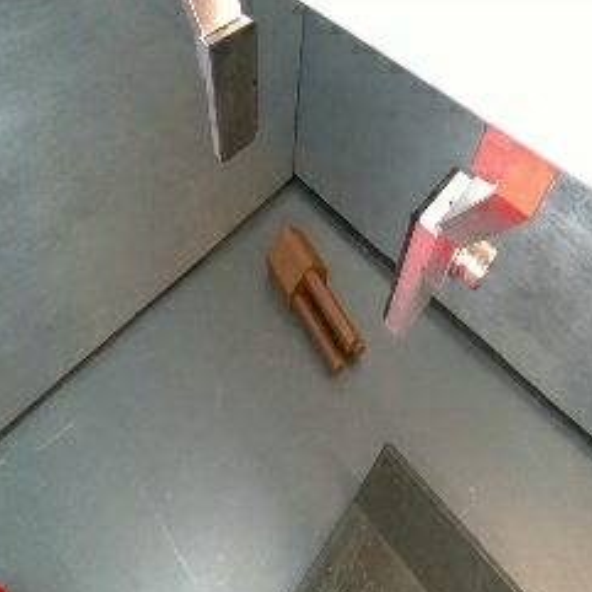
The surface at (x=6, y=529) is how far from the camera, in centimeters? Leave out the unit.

25.7

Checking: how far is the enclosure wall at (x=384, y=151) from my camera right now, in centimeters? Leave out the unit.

36.0

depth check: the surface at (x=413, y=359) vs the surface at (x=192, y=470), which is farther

surface at (x=413, y=359)

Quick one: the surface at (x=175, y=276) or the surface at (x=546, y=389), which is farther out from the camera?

surface at (x=175, y=276)

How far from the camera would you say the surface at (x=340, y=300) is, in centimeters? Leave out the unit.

34.8

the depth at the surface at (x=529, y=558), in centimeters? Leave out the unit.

25.8

